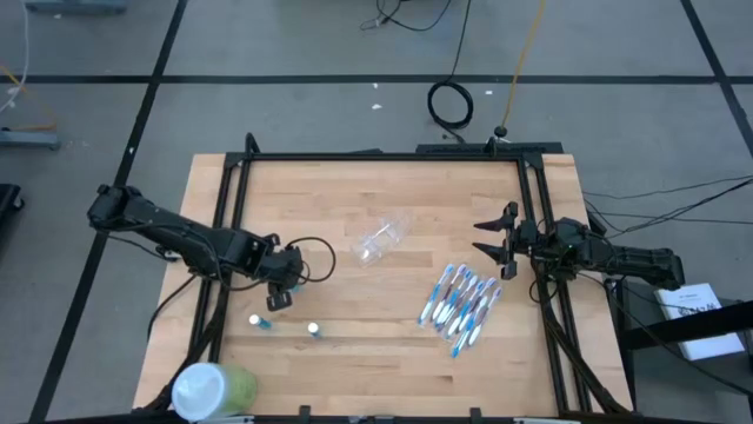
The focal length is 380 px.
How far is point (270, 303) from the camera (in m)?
0.847
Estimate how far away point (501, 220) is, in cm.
87.7
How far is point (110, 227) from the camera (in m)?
0.688
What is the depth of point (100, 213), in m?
0.690
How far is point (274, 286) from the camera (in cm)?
86.4
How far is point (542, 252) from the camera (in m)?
0.857
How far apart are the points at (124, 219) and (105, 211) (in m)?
0.065
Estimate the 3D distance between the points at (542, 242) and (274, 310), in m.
0.629
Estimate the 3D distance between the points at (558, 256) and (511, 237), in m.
0.114
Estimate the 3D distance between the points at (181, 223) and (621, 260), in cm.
93.9
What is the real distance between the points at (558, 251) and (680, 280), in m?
0.322
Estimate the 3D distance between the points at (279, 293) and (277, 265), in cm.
13.6
